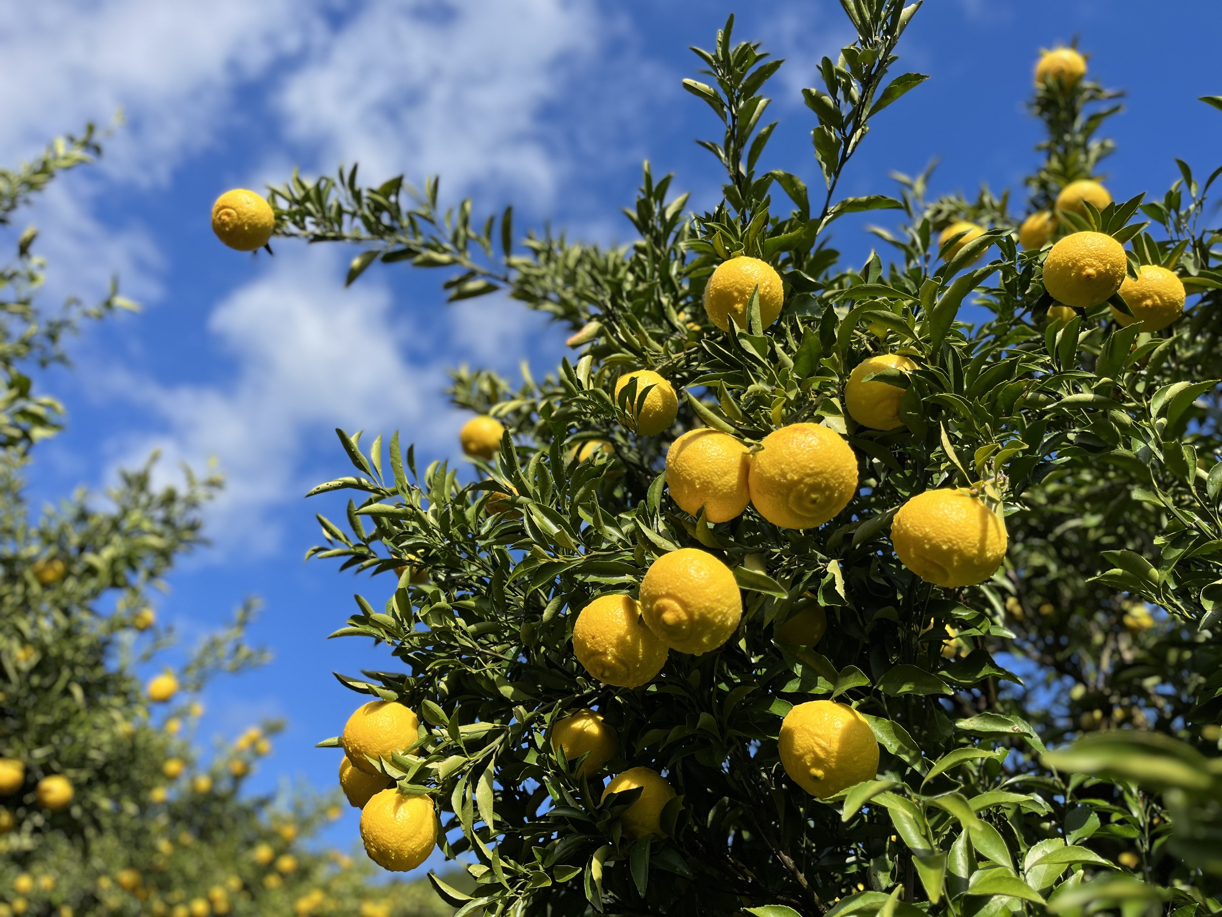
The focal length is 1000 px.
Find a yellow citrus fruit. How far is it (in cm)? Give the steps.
Location: (948, 537)
Opposite edges: (892, 522), (1005, 552)
Apparent size = √((1005 - 892)² + (552 - 522)²) = 117 px
True size ≈ 7.5 cm
Depth = focal length · true size / apparent size = 1000 · 7.5 / 117 = 64.1 cm
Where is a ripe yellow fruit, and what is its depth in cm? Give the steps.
Location: (802, 476)
Opposite edges: (756, 509), (847, 443)
Apparent size = √((847 - 756)² + (509 - 443)²) = 112 px
True size ≈ 7.5 cm
Depth = focal length · true size / apparent size = 1000 · 7.5 / 112 = 67.0 cm
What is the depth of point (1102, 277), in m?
0.790
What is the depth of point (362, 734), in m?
0.764
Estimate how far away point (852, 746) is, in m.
0.655
